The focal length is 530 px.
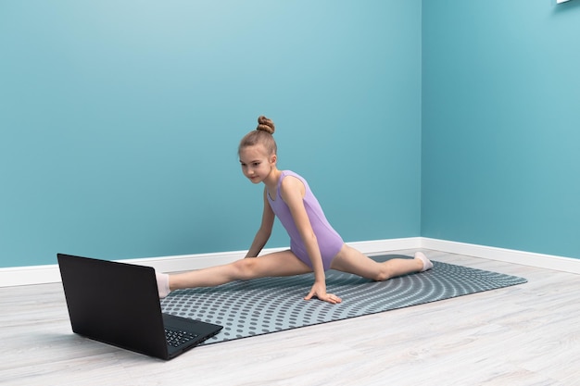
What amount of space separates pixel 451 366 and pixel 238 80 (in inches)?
75.7

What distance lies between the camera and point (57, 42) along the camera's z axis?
2.38m

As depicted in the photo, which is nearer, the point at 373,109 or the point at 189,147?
the point at 189,147

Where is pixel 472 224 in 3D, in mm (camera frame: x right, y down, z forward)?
(1059, 182, 3094)

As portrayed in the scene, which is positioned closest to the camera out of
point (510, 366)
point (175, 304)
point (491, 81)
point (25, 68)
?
point (510, 366)

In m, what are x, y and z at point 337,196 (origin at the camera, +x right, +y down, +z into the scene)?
(0.28, 0.02, 3.12)

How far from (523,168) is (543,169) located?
0.12 m

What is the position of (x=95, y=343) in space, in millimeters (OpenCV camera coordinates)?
(-543, 422, 1495)

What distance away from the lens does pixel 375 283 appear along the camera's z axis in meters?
2.31

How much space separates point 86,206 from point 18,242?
318mm

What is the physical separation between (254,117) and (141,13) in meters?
0.75

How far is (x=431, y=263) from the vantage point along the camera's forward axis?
8.64 feet

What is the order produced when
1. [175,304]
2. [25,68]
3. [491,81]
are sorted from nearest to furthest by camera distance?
1. [175,304]
2. [25,68]
3. [491,81]

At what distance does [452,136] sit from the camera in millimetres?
3211

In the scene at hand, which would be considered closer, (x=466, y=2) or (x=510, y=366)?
(x=510, y=366)

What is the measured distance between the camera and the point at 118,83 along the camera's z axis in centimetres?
251

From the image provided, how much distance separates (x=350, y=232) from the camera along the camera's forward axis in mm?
3182

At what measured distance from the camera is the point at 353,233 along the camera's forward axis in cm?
319

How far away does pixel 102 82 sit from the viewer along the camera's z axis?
8.12 ft

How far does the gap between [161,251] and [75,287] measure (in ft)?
3.68

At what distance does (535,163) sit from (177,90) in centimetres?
184

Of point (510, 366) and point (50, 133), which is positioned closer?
point (510, 366)

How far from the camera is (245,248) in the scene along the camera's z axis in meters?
2.82
